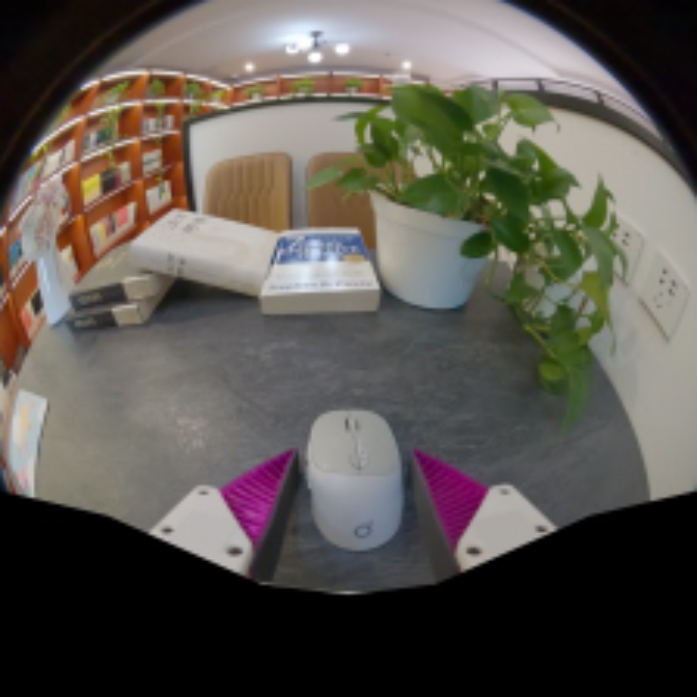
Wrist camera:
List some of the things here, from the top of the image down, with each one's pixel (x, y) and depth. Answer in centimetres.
1. brown chair: [253, 191]; 97.4 cm
2. brown chair: [328, 206]; 80.9 cm
3. thick white book: [234, 256]; 32.1 cm
4. thick white book: [315, 269]; 33.8 cm
5. white computer mouse: [353, 455]; 16.1 cm

